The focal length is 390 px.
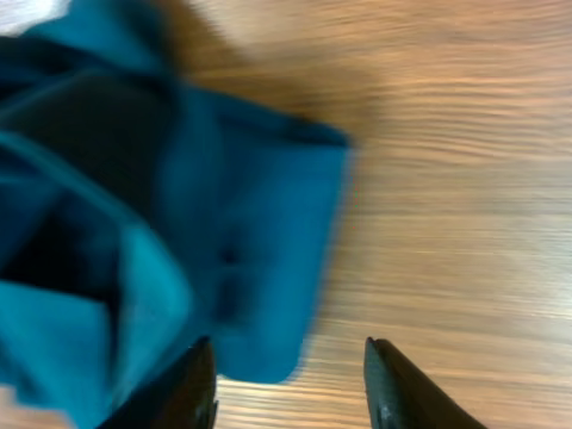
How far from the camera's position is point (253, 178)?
16.2cm

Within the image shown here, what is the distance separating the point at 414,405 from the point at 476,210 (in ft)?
0.425

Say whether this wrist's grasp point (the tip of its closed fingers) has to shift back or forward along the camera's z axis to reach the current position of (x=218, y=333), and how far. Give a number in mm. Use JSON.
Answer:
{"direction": "forward", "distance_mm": 87}

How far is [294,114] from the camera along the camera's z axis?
17.4cm

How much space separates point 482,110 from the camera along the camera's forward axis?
0.152 meters

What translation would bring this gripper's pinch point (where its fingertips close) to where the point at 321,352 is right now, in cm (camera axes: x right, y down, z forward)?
(1.8, 4.7, 13.4)

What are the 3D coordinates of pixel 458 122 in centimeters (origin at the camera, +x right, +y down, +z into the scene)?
(7.1, -3.8, 15.6)

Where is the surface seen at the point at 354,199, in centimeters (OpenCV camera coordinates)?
(3.3, -0.7, 18.3)

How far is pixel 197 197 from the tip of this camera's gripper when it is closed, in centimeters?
8.2

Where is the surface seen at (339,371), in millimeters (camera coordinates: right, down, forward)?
(32, 94, 231)

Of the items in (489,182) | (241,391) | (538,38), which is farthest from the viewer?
(241,391)

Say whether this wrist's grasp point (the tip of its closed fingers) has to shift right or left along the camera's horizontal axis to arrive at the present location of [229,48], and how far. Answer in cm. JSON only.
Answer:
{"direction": "left", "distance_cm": 2.8}

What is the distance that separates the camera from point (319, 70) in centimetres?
16.3

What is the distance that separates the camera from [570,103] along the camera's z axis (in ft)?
0.467

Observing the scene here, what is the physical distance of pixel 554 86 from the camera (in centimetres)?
14.2

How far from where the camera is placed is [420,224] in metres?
0.179

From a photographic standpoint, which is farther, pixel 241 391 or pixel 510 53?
pixel 241 391

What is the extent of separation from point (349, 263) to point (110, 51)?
143 mm

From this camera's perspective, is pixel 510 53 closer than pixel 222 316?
Yes

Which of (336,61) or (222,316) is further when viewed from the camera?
(222,316)

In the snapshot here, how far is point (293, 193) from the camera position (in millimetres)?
162

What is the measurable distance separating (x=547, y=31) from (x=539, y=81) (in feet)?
0.057

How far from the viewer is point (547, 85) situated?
0.466 feet

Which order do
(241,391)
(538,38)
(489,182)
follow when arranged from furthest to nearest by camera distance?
(241,391) > (489,182) > (538,38)

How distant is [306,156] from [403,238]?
0.067 meters

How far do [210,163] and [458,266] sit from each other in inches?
4.90
